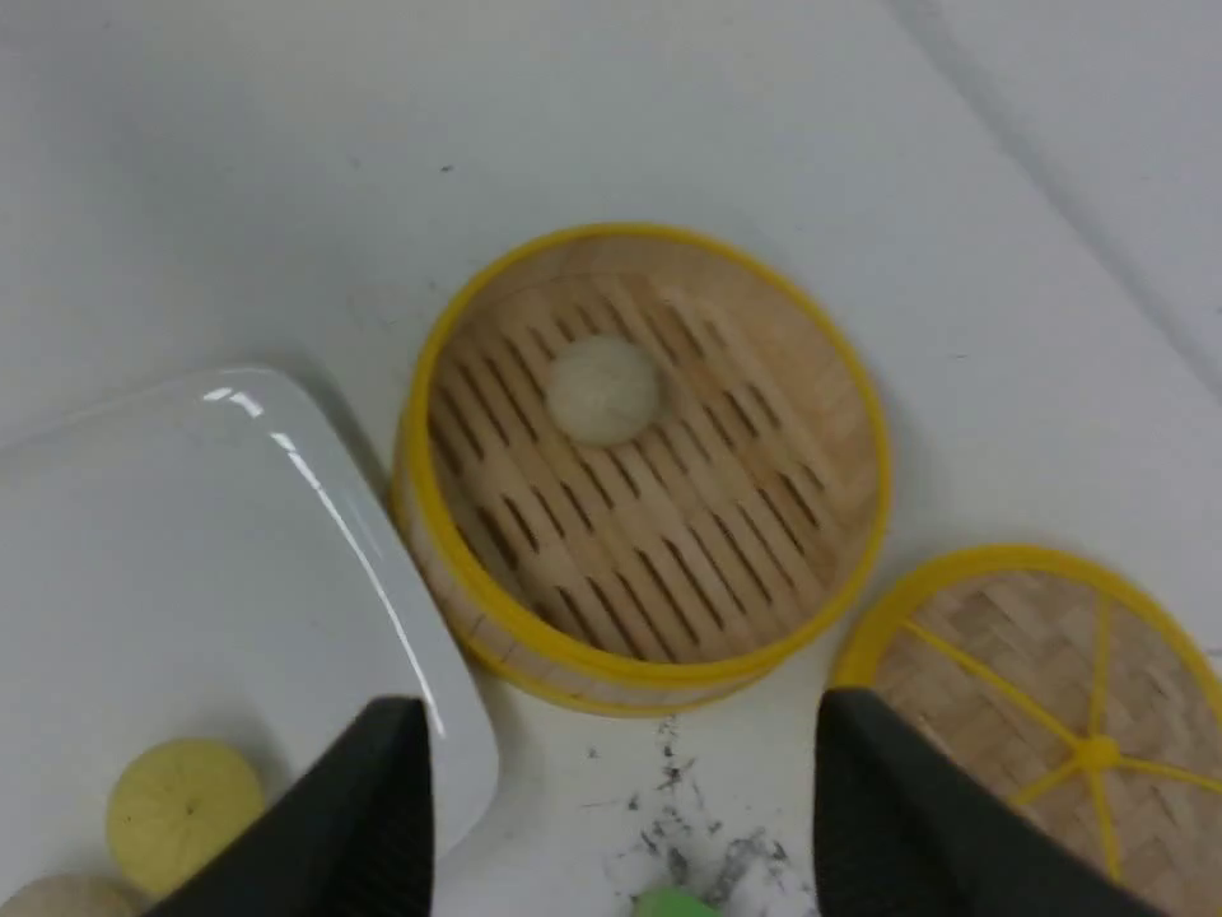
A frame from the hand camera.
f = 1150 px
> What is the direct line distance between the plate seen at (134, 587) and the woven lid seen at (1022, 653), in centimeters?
Looks like 40.1cm.
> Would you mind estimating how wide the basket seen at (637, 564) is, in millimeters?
About 228mm, judging by the image.
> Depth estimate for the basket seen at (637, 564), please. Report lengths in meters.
Depth: 0.519m.
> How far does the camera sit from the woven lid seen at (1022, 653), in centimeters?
Approximately 54.4cm.
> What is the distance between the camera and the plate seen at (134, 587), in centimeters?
48.7cm, roughly.
